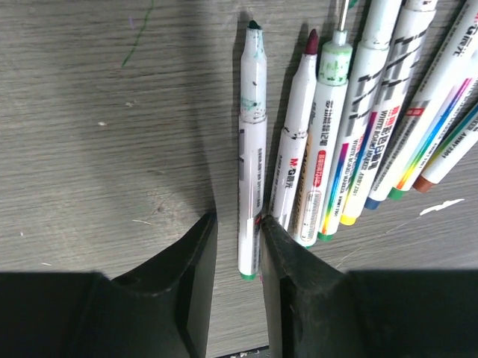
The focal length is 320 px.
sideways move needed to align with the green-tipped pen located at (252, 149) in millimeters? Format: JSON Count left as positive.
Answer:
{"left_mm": -6}
